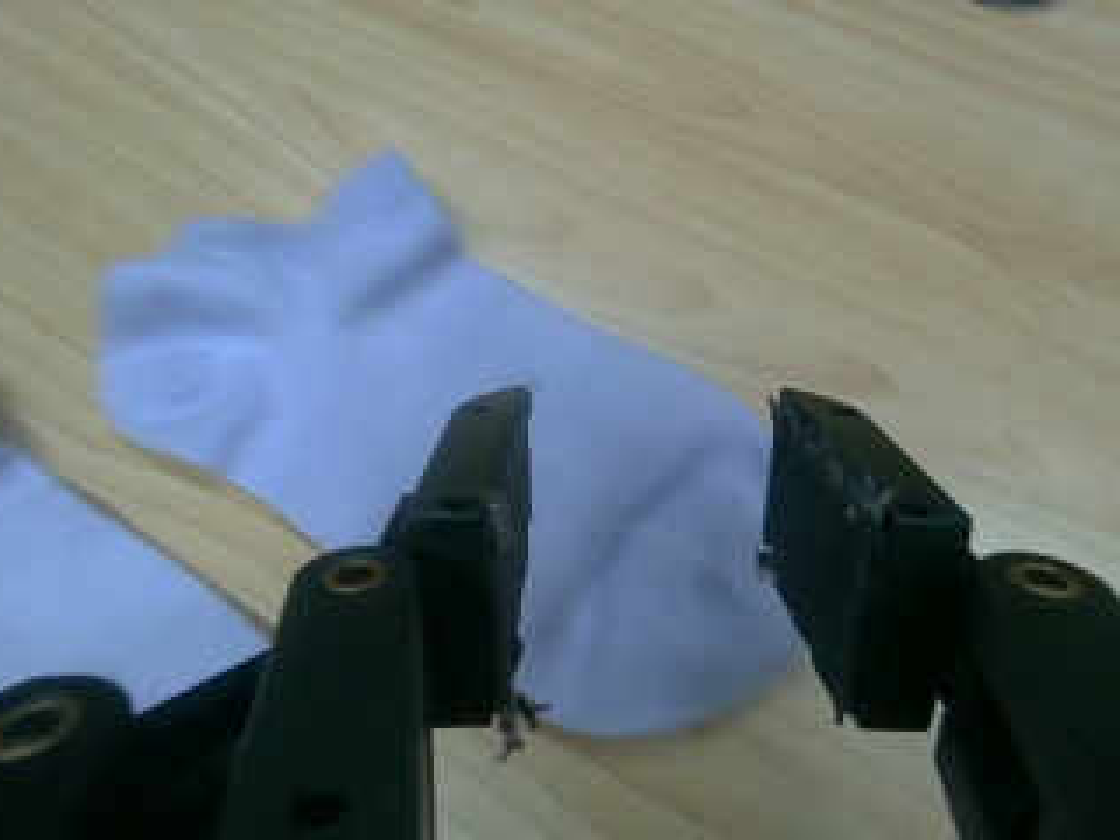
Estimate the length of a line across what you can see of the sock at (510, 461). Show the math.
Physical span: about 19.2 cm
Edge pixels: (177, 238), (796, 653)
Span in the image = sqrt((796 - 177)^2 + (653 - 238)^2) = 745 px
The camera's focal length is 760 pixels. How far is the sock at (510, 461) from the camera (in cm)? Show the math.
Distance from the camera = focal length * physical span / span in the image = 760 * 19.2 / 745 = 19.6 cm
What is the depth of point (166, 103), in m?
0.229
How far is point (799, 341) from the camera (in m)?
0.196
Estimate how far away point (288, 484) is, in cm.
18.2
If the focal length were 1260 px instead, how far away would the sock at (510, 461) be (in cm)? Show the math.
Distance from the camera = focal length * physical span / span in the image = 1260 * 19.2 / 745 = 32.5 cm
